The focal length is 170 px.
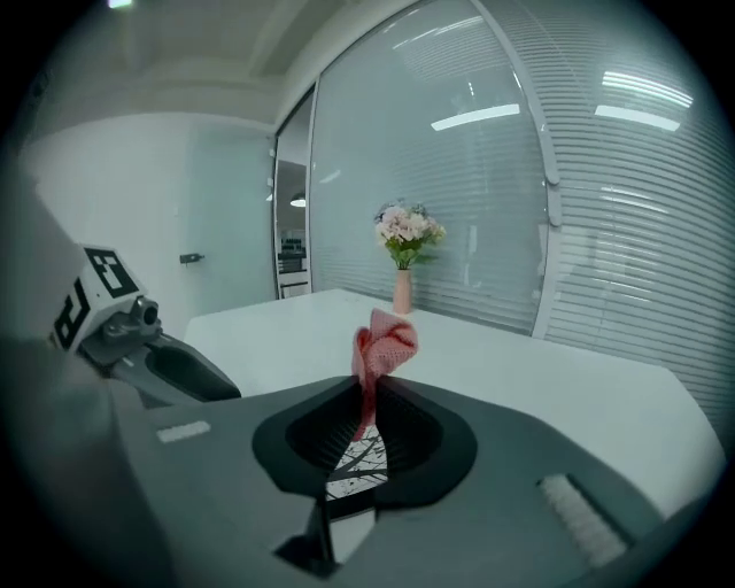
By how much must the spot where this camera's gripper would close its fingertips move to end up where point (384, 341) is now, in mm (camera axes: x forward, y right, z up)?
(5, 16, 19)

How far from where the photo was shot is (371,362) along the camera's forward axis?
104 mm

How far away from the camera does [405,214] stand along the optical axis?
0.39 meters

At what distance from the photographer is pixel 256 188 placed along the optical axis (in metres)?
1.46

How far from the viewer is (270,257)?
5.489 feet

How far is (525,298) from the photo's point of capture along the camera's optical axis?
340 millimetres

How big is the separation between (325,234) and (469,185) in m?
0.71

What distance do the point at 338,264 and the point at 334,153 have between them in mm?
587

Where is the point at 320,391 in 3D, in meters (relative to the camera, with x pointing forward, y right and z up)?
(0.079, -0.025, -0.052)

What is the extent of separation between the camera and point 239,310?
494 millimetres

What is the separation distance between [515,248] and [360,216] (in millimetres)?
565

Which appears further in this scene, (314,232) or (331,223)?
(314,232)

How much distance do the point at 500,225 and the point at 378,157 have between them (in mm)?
502

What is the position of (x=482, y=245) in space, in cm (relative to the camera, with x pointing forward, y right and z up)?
(39.7, 29.3, 11.6)

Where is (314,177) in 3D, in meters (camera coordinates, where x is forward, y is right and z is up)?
(0.903, -0.334, 0.671)

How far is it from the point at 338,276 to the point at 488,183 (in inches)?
28.25

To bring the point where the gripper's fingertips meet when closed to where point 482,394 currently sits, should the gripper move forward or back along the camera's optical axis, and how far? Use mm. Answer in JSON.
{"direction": "forward", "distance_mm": 85}

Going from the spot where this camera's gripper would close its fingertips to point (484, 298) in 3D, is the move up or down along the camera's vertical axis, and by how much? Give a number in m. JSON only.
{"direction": "up", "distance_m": 0.031}

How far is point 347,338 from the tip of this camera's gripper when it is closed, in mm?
261

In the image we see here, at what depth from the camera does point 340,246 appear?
2.669 feet

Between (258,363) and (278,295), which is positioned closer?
(258,363)

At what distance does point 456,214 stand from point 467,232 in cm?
6.2

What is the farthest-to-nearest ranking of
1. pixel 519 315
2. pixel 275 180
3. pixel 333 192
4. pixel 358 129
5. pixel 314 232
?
pixel 275 180 → pixel 314 232 → pixel 333 192 → pixel 358 129 → pixel 519 315

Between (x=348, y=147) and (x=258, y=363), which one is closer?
(x=258, y=363)

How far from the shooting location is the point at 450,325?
412 millimetres

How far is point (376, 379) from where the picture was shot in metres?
0.10

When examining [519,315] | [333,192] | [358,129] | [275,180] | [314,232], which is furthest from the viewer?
[275,180]
